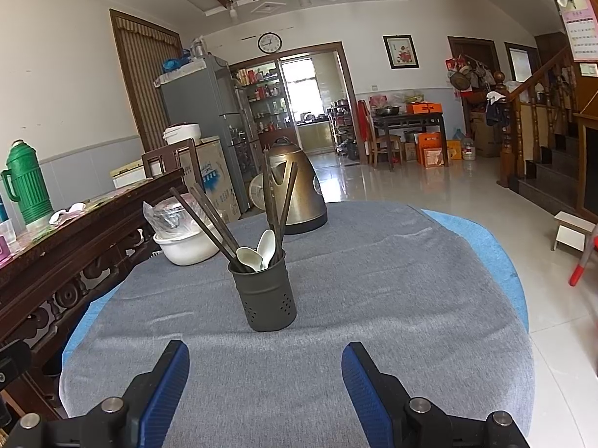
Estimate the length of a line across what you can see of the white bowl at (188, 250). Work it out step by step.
Real size ≈ 12.9 cm
Opposite edges: (163, 252), (216, 245)
Size in the image = √((216 − 163)² + (252 − 245)²) = 53 px
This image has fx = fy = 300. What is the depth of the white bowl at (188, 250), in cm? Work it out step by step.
Depth = focal length × real size ÷ size in the image = 300 × 12.9 ÷ 53 = 73.0 cm
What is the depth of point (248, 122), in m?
3.716
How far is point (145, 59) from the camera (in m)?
2.462
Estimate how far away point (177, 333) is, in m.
0.460
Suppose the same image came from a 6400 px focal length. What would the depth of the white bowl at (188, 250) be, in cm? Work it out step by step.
Depth = focal length × real size ÷ size in the image = 6400 × 12.9 ÷ 53 = 1557.7 cm
